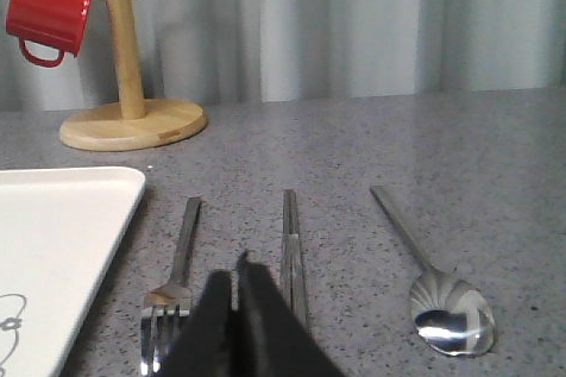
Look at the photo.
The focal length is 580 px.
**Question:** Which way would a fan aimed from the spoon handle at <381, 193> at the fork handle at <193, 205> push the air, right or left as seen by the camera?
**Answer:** left

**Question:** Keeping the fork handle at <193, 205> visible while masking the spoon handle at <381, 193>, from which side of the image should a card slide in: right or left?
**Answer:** right

